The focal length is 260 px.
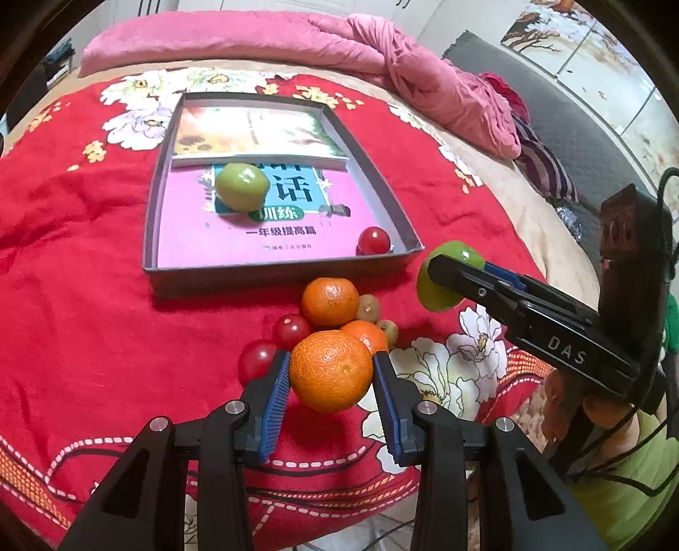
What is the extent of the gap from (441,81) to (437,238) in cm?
54.6

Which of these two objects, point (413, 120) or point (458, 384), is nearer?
point (458, 384)

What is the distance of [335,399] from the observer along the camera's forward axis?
10.2 cm

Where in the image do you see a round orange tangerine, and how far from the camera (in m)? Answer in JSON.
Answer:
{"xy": [330, 371], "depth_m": 0.103}

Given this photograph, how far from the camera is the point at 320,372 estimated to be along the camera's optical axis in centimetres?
10.3

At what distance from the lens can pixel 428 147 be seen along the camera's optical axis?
42.2 cm

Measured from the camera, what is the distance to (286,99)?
0.32m

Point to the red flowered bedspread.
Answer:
(85, 254)

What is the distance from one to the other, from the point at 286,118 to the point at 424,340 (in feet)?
1.10

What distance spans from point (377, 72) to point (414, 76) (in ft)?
0.56

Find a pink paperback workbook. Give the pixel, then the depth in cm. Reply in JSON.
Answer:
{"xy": [203, 237], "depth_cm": 18.7}

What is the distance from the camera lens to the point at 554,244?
0.50 meters

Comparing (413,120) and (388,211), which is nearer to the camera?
(388,211)

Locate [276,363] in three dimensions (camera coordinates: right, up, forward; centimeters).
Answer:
(-2.4, -3.1, 10.5)

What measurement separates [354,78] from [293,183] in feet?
2.08

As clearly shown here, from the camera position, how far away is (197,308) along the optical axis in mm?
162

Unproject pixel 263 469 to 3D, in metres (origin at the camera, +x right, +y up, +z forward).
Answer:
(-0.044, -0.112, 0.131)

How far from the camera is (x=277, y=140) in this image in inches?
10.72

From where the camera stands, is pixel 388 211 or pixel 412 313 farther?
pixel 388 211

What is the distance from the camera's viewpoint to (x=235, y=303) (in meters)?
0.17
